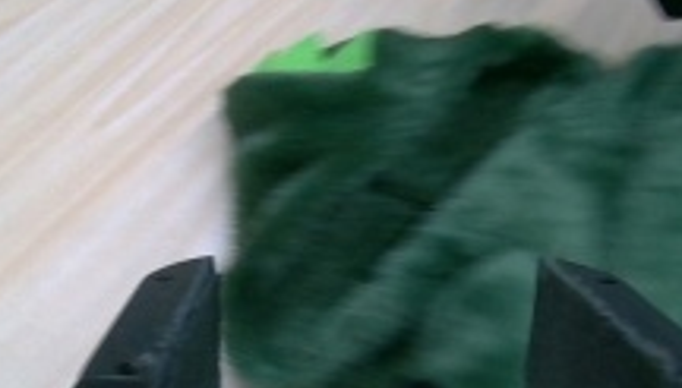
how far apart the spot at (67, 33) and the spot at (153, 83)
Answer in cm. Estimated: 4.3 cm.
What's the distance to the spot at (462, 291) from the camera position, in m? Maybe 0.153 m.
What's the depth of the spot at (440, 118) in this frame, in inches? Approximately 7.5 in.
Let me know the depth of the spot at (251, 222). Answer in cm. Approximately 18.2 cm.
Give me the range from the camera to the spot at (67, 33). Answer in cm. Roughly 25.5 cm.
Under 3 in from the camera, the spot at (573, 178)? nope
